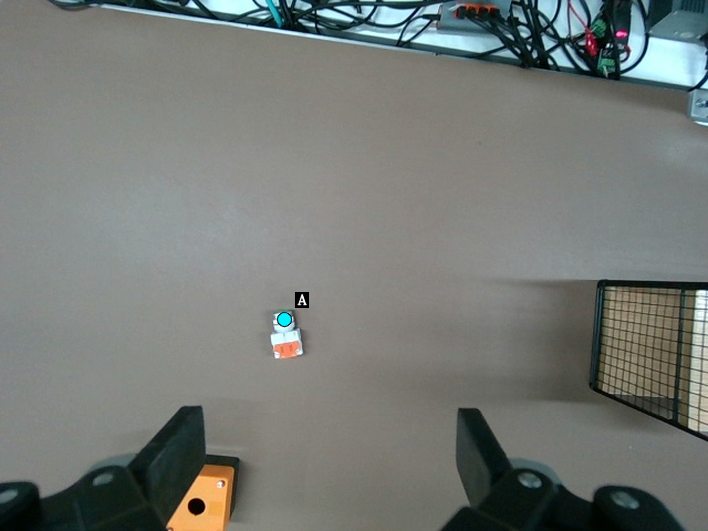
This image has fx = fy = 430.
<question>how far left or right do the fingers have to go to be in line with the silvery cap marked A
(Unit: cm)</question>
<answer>Probably 8.7 cm to the left.</answer>
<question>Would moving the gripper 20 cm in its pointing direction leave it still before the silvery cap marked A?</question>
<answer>yes</answer>
